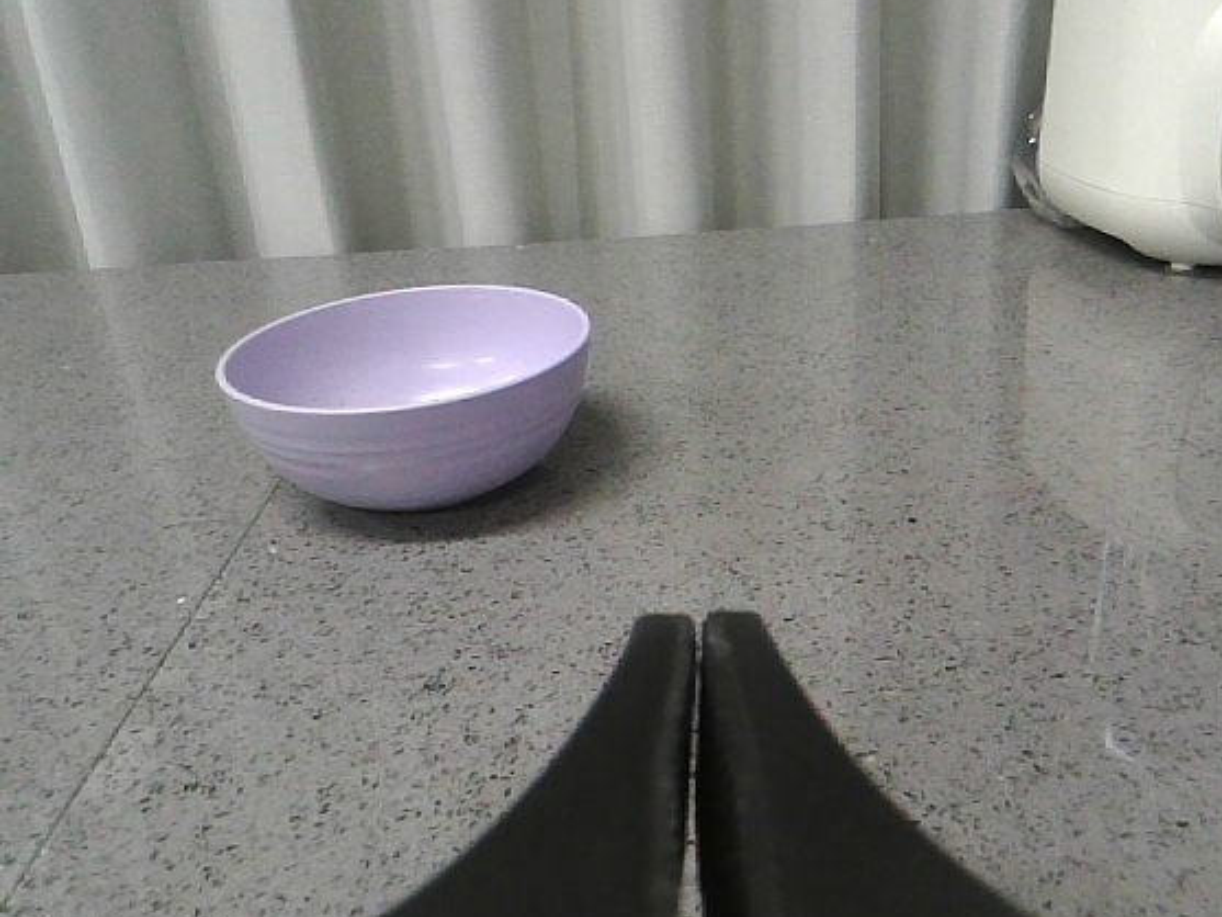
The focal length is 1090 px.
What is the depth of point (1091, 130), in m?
0.622
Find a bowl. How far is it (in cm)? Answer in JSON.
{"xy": [435, 428], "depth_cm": 35.0}
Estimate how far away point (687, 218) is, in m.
0.760
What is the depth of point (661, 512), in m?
0.390
